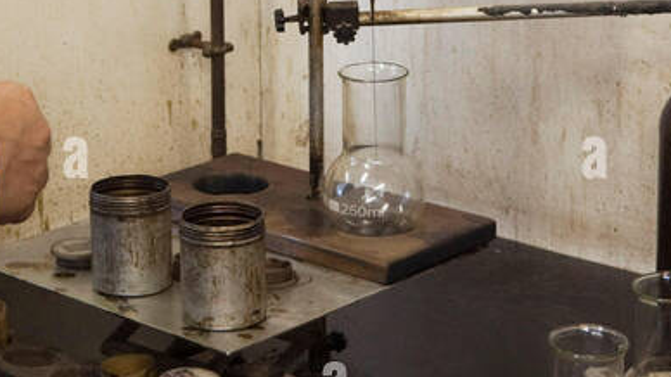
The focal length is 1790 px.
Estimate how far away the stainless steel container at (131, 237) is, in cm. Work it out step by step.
Endpoints: (131, 174), (131, 300)
True size ≈ 9.7 cm
Apparent size = 300 - 174 = 126 px
Distance = focal length * true size / apparent size = 1790 * 9.7 / 126 = 137.8 cm
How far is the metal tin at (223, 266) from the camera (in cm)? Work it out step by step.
Endpoints: (223, 200), (223, 331)
True size ≈ 9.6 cm
Apparent size = 331 - 200 = 131 px
Distance = focal length * true size / apparent size = 1790 * 9.6 / 131 = 131.2 cm
